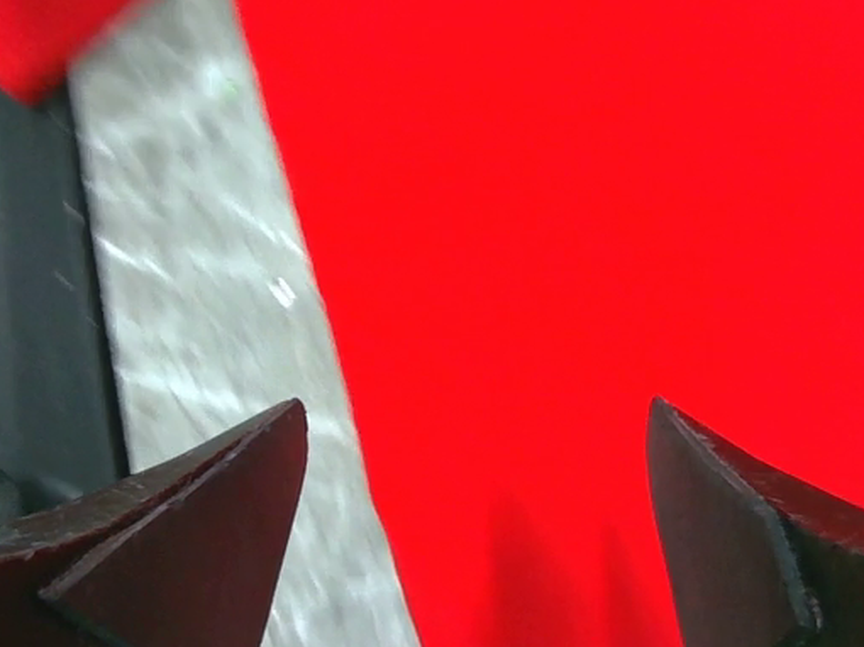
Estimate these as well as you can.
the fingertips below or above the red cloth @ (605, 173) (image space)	below
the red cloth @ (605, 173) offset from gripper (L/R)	right 43 millimetres
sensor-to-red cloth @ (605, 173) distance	237 millimetres
